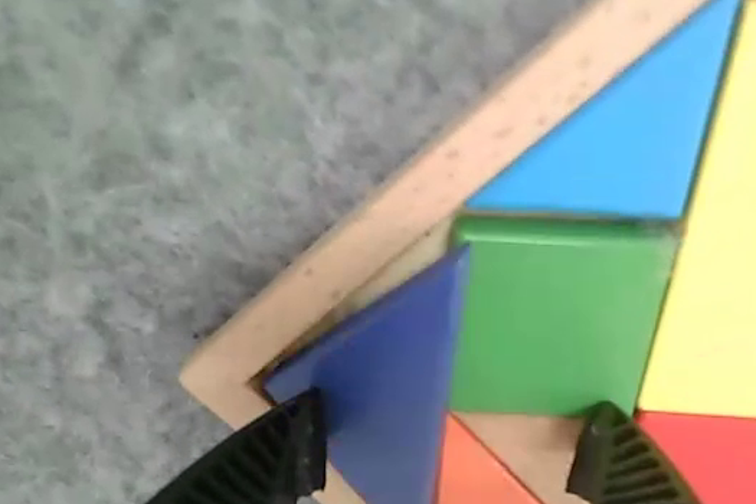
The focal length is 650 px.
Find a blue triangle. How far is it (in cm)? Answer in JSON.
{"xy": [622, 156], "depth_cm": 10.0}
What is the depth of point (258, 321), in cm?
11.6
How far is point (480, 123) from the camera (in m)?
0.099
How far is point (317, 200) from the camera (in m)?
0.115
